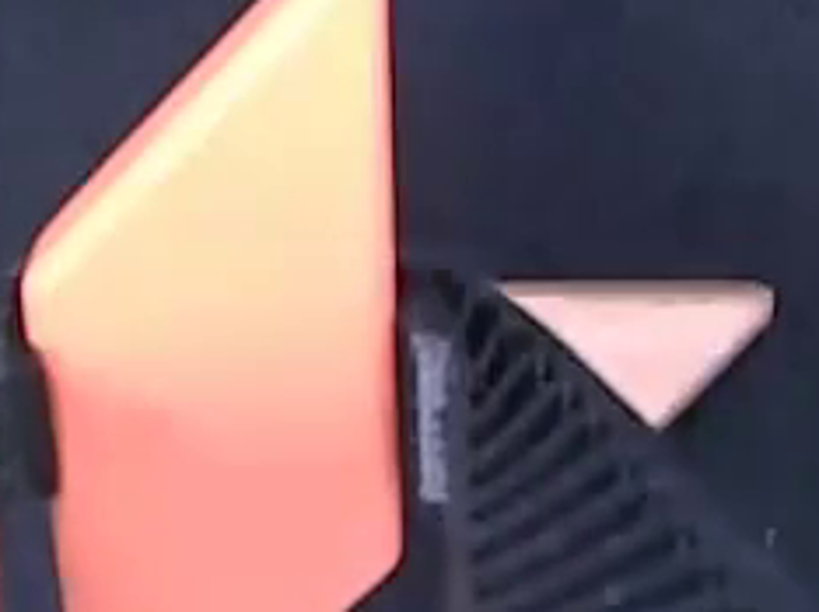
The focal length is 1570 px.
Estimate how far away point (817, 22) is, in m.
0.176
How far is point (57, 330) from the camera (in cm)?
12.7
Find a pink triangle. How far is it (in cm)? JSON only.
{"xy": [635, 333], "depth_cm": 16.8}
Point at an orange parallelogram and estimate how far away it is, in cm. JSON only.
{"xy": [239, 169], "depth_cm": 12.2}
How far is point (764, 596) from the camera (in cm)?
9.3
